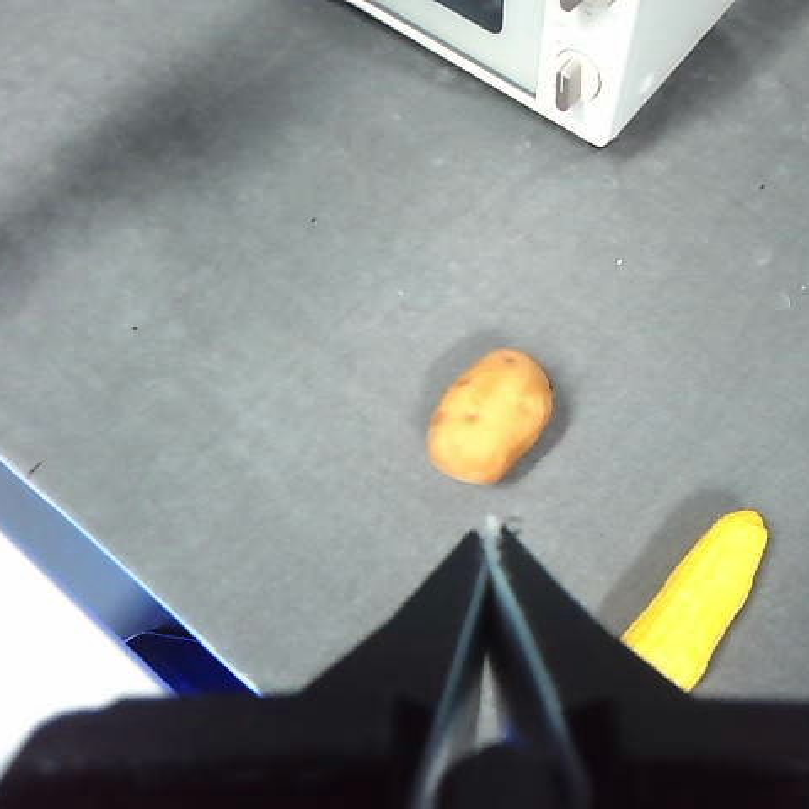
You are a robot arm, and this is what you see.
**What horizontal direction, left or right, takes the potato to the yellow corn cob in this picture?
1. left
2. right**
2.

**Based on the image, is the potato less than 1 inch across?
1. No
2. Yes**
1.

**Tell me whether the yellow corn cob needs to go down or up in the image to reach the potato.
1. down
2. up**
2.

